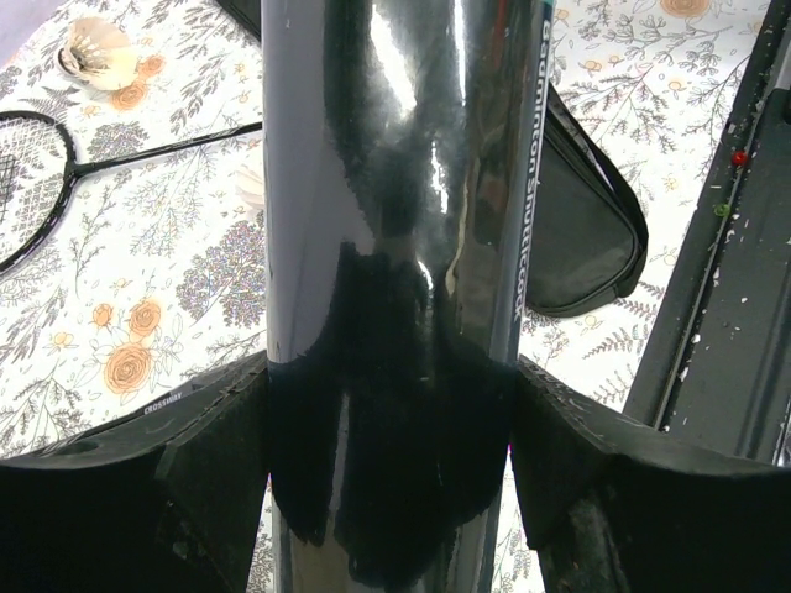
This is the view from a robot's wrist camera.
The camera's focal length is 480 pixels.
**With x increasing rightward, is the step dx from the black cover at (588, 222) to the image centre positive?**
no

**To group a napkin with the black cover at (588, 222), which side of the photo, right or left, should it be placed on?**
right

